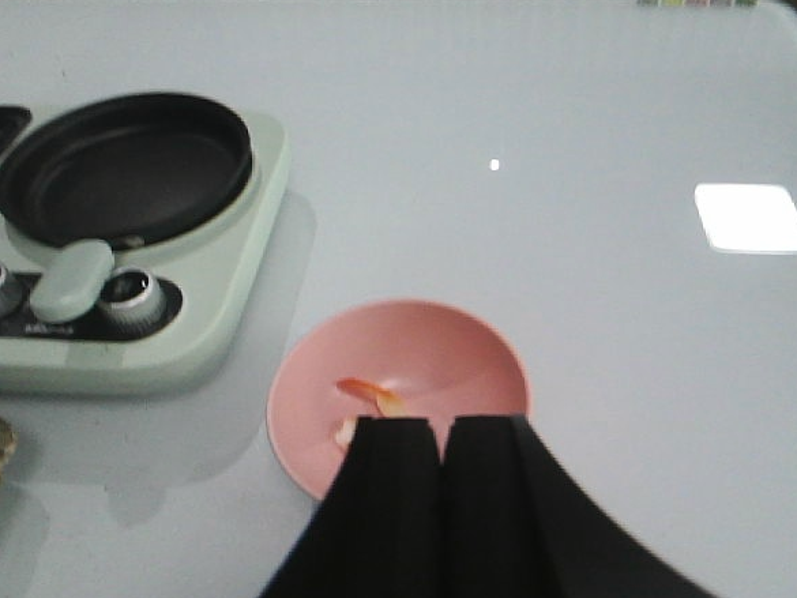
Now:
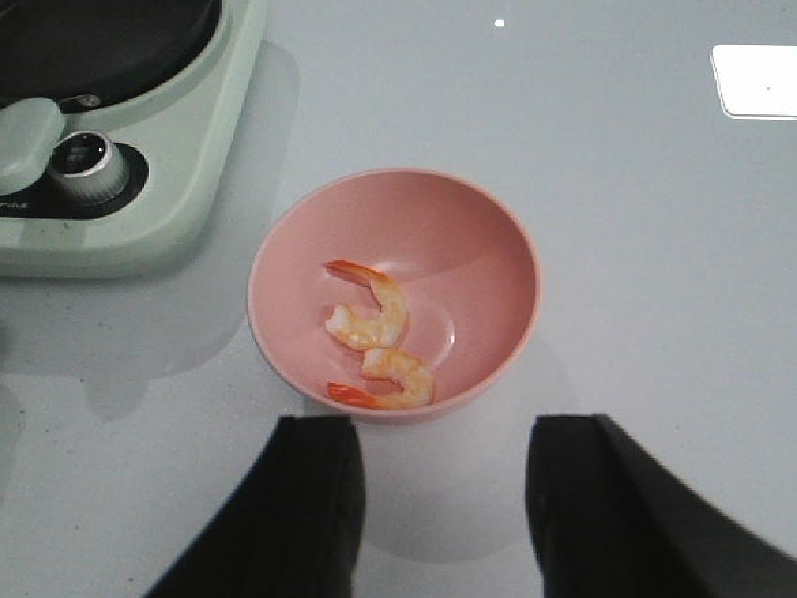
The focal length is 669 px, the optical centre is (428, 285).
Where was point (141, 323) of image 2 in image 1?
[164, 439]
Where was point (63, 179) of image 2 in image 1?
[109, 308]
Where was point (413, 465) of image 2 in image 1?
hidden
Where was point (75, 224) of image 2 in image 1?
[115, 347]
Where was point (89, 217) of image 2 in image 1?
[127, 341]
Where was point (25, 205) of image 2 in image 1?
[71, 330]
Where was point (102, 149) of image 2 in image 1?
[145, 283]
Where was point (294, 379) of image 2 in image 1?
[304, 487]
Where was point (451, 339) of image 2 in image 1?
hidden
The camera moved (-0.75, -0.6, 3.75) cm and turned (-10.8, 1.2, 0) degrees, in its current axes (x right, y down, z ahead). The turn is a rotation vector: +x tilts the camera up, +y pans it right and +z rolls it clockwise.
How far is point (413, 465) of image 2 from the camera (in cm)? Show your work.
Match in image 1: hidden, so can't triangulate
Estimated depth ≈ 32.4 cm
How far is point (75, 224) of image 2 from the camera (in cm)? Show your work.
Match in image 1: (115, 347)
Lens distortion: small
Without the rotation = (115, 347) rotated by (10.8, -1.2, 0) degrees = (98, 221)
Disparity in x = 98 − 75 = 23 px
Pixels from centre = 98 − 428 = -330 px
Depth = (focal length × move right − pixels from centre × move ahead) / disparity = (669 × (-0.75) − (-330) × 3.75) / 23 = (-501.75 − (-1237.5)) / 23 = 735.75 / 23 = 32.0 cm
